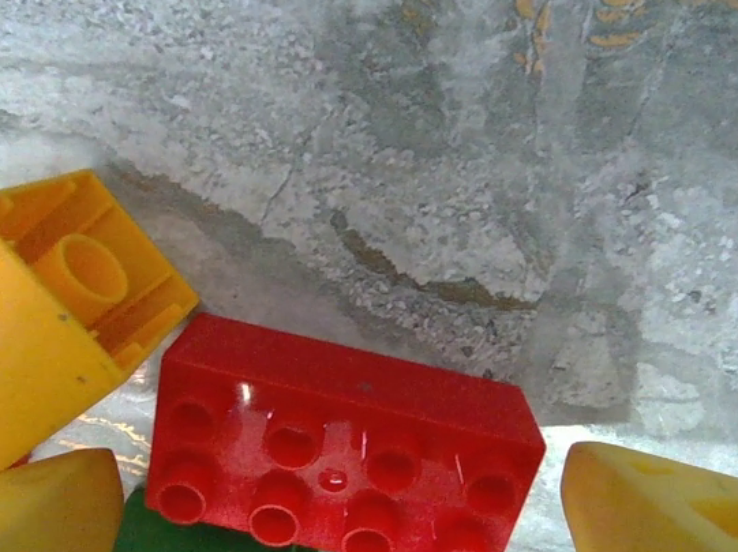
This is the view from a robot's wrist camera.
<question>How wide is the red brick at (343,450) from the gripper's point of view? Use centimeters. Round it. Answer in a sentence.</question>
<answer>In reality, the red brick at (343,450) is 4cm wide.</answer>
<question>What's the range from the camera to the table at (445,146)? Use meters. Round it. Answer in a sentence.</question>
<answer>The camera sees the table at (445,146) at a depth of 0.09m.</answer>
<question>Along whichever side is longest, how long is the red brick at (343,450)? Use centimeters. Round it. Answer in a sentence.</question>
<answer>In the real world, the longest dimension of the red brick at (343,450) is about 6cm.</answer>
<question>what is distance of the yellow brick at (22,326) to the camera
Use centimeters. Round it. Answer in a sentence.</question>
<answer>The yellow brick at (22,326) lies at roughly 7cm from the camera.</answer>
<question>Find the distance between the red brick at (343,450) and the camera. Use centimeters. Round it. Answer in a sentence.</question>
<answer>The camera sees the red brick at (343,450) at a depth of 9cm.</answer>
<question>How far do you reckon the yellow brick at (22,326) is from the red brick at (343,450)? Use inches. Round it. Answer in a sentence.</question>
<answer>A string stretched from the yellow brick at (22,326) to the red brick at (343,450) would measure 2in.</answer>
